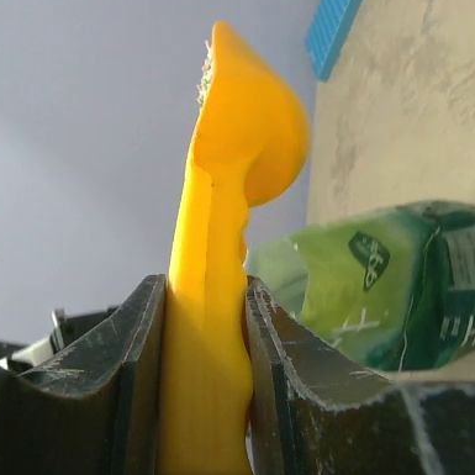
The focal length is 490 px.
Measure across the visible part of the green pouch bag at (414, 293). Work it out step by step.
Real span ≈ 11.7 cm
Edge pixels: (394, 208), (432, 367)
Span in pixels = √((432 − 394)² + (367 − 208)²) = 163 px
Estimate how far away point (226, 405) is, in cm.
10.7
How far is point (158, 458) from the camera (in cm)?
10.3
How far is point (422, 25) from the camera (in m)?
0.559
